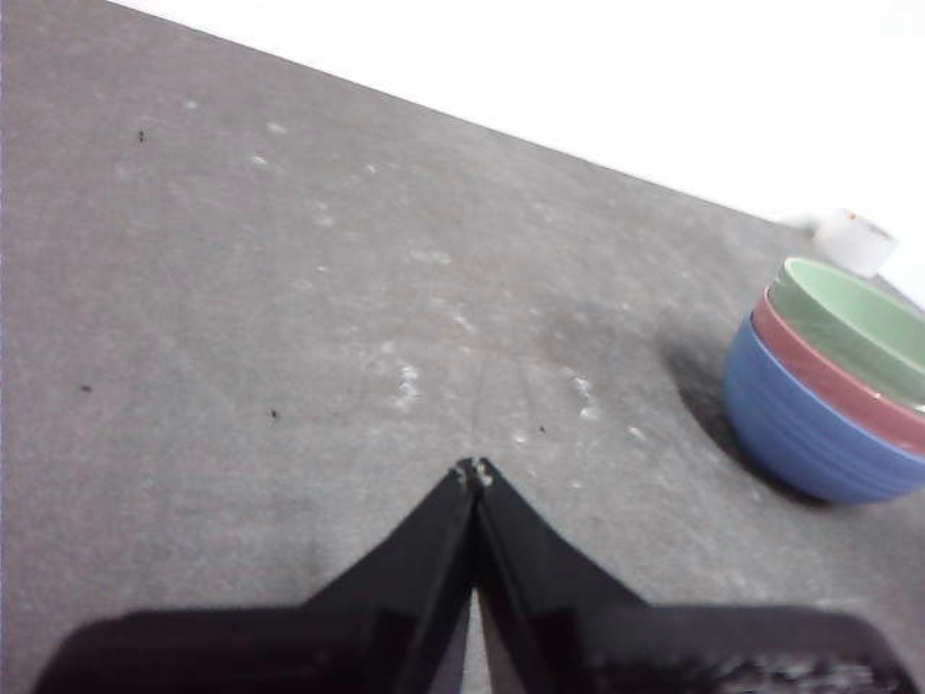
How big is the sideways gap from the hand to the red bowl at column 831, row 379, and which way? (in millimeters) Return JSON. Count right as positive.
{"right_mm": 194}
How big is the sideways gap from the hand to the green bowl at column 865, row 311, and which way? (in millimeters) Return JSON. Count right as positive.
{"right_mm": 273}
